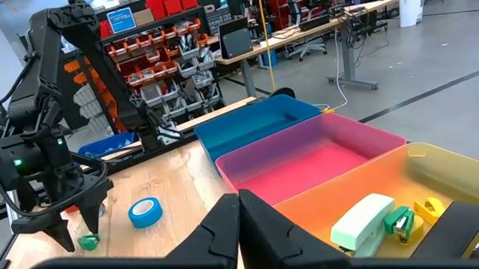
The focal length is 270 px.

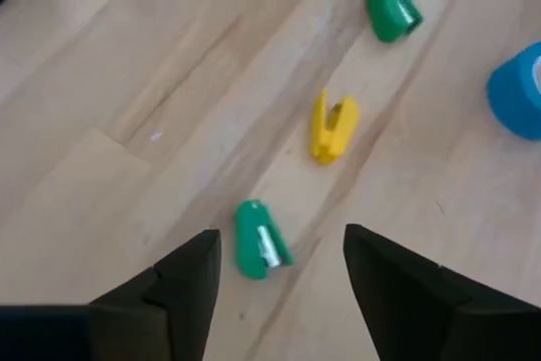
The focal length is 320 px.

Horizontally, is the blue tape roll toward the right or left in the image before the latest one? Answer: Left.
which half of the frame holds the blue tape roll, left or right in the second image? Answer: Right.
